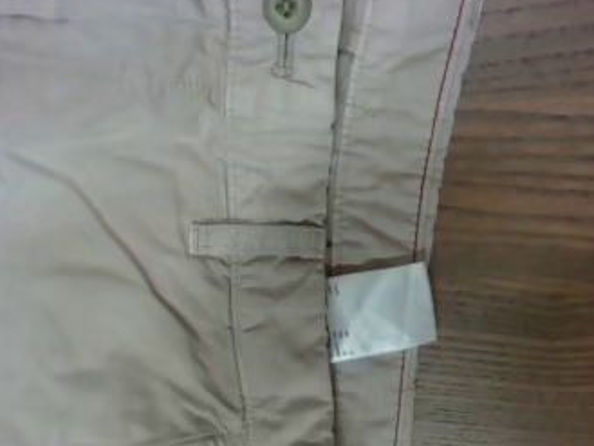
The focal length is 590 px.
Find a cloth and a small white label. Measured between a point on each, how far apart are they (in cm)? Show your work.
Cloth: pixel (42, 203), depth ≈ 26.4 cm
Small white label: pixel (380, 300), depth ≈ 24.3 cm
Gap in the image plane ≈ 15.5 cm
Depth gap = 26.4 − 24.3 = 2.1 cm
Distance = √(gap in the image plane² + depth gap²) = √(15.5² + 2.1²) = 15.6 cm
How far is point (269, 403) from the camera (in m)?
0.258
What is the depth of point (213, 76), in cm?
23.1
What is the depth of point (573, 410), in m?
0.243
